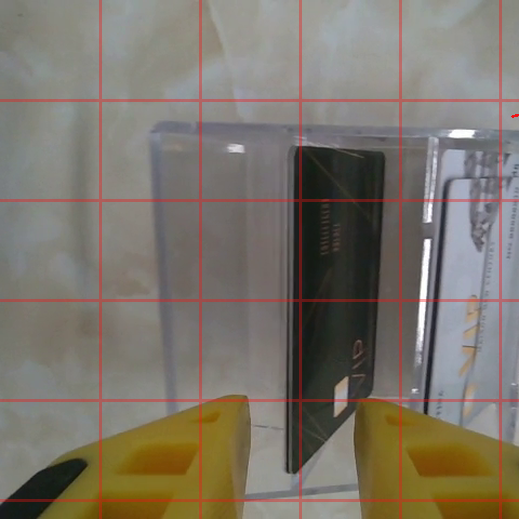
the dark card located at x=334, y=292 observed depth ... 12 cm.
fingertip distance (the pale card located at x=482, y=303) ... 8 cm.
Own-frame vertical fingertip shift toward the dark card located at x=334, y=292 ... Up.
